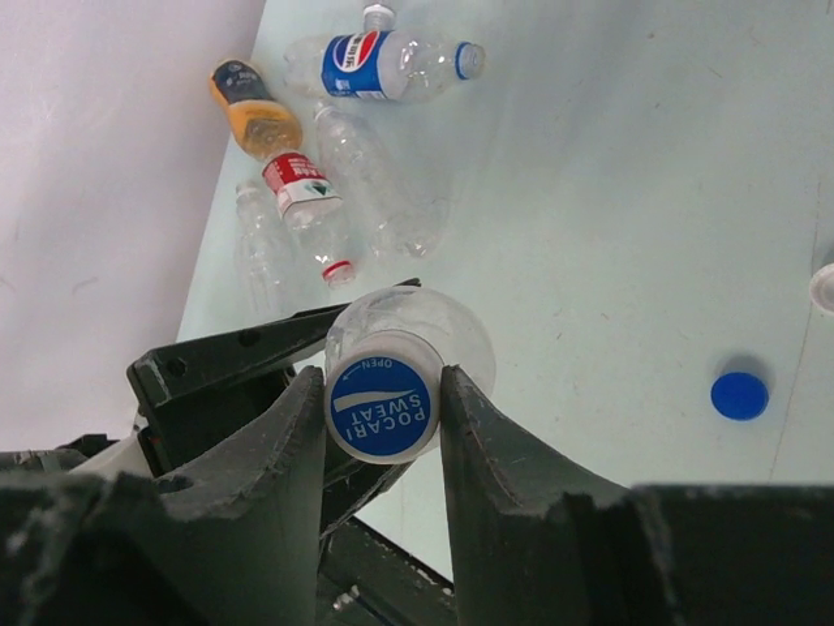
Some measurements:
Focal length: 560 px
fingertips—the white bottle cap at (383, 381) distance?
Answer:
roughly 1.9 cm
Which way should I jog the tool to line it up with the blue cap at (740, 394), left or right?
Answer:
right
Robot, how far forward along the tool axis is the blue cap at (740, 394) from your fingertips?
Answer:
roughly 9.8 cm
